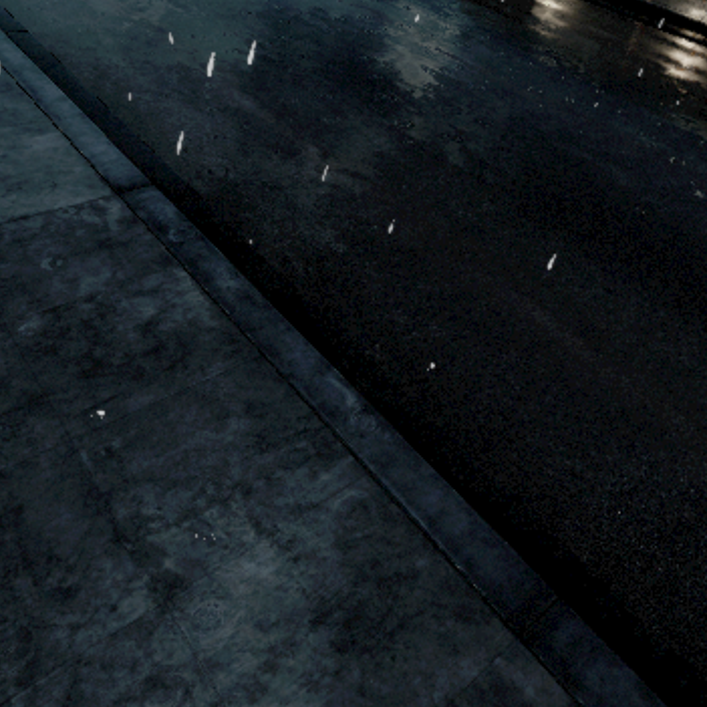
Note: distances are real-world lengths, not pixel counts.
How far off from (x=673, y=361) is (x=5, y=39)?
8.76 metres

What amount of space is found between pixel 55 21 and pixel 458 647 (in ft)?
34.3

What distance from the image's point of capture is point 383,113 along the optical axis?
833 centimetres

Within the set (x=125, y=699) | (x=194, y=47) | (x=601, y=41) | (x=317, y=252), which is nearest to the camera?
(x=125, y=699)

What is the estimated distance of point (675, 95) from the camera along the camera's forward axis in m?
9.44

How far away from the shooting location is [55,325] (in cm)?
488

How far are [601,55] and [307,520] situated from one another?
1032 cm

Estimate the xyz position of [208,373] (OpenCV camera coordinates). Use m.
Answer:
(-0.94, 0.12, 4.56)

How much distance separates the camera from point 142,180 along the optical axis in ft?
20.7

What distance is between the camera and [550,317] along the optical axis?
547 cm

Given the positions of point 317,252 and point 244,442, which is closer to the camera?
point 244,442

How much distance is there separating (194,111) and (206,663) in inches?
261

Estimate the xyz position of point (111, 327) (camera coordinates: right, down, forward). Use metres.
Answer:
(-1.66, -0.20, 4.87)

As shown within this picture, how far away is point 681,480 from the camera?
13.9 feet

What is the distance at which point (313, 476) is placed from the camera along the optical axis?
13.0 feet

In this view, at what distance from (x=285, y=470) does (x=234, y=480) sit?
29cm

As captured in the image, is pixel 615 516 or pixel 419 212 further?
pixel 419 212

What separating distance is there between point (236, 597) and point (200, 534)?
427 millimetres

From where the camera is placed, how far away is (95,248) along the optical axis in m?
5.54

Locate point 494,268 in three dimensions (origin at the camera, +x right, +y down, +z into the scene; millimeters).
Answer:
(1361, -809, 5955)

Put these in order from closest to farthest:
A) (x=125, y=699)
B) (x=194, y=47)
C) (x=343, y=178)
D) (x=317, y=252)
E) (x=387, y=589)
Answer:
(x=125, y=699) < (x=387, y=589) < (x=317, y=252) < (x=343, y=178) < (x=194, y=47)

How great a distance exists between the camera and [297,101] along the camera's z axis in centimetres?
844
